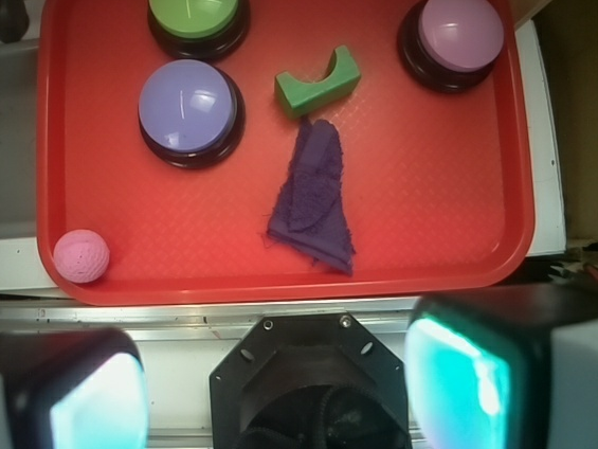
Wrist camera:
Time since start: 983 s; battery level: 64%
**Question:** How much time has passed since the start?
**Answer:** 983 s

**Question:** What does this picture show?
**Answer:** A red tray seen from above holds three round push buttons, a green block with a curved notch, a folded purple cloth and a pink ball, with a gripper at the bottom of the view.

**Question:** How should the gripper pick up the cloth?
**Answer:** Pinch a raised fold and lift.

**Question:** the depth at the surface at (x=158, y=143)? No need to be exact.
**Answer:** 26 centimeters

**Question:** What's the depth of the ball at (x=80, y=256) in this frame? No need to be exact.
**Answer:** 25 centimeters

**Question:** The ball at (x=80, y=256) and the surface at (x=197, y=225): distance? No need to be exact.
**Answer:** 9 centimeters

